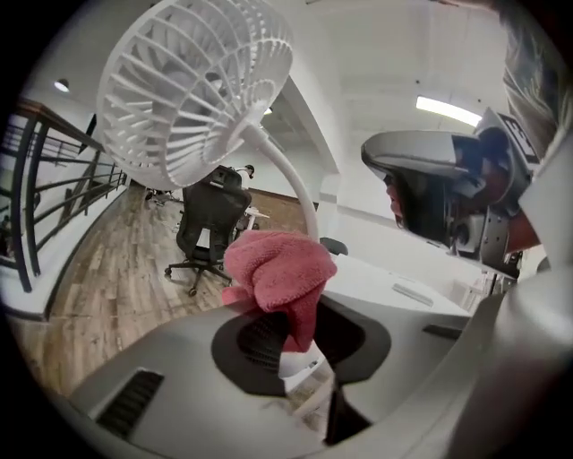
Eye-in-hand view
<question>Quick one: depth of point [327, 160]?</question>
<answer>roughly 92.0 inches</answer>
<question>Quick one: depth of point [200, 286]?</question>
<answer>roughly 39.9 inches</answer>
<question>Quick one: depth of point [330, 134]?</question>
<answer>roughly 71.4 inches</answer>
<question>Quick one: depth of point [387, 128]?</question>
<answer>roughly 81.3 inches</answer>
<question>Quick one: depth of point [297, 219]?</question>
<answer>roughly 131.2 inches</answer>
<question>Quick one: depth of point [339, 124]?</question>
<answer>roughly 77.6 inches</answer>
